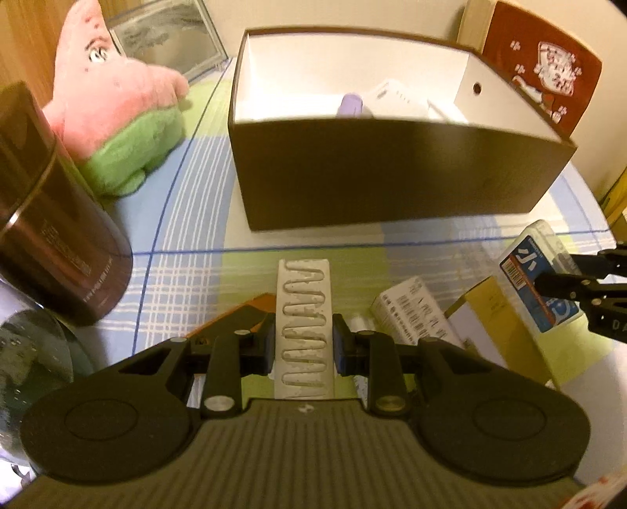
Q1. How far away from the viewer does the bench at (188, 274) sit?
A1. 24.4 cm

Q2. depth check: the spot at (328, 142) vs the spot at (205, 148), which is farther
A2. The spot at (205, 148)

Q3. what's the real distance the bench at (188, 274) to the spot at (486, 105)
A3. 45.0 cm

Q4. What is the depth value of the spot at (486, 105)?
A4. 33.5 cm

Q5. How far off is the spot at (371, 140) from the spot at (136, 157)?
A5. 23.2 cm

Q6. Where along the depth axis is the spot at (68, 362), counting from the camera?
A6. 13.4 cm

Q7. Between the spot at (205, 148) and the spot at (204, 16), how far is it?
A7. 31.5 cm

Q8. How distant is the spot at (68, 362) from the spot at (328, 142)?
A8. 23.1 cm

